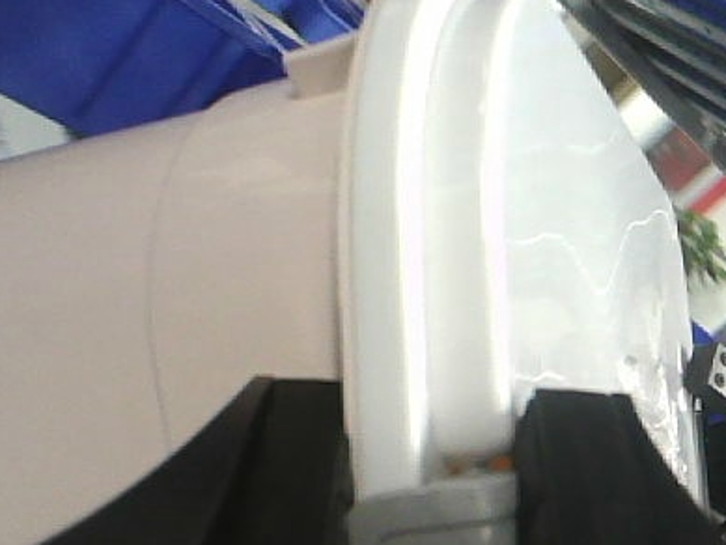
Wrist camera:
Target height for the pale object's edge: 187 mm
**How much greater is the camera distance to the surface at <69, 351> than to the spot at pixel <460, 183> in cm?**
~5.5 centimeters

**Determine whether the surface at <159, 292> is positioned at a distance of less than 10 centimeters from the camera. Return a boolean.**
false

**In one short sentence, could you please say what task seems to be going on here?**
The robot or hand-held tool seems to be taking hold of a large pale object by its ridged edge.

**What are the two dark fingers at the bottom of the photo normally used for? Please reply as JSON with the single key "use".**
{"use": "grasping and holding things"}

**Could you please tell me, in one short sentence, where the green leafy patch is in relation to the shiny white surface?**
The green leafy patch is in the background, just to the right of the shiny white surface.

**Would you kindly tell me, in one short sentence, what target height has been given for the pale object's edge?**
The target height given for the pale object's edge is 187 mm.

